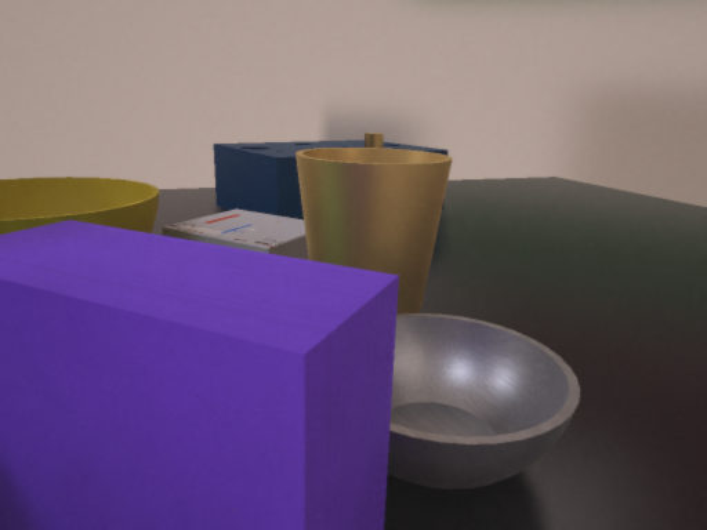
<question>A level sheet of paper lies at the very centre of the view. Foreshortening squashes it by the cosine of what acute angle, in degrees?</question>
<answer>72 degrees</answer>
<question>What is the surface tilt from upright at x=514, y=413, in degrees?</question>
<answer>41 degrees</answer>
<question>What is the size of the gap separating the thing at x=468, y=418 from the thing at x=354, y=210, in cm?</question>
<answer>2.5 cm</answer>
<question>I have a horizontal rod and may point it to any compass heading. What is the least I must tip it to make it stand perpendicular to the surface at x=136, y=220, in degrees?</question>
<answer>12 degrees</answer>
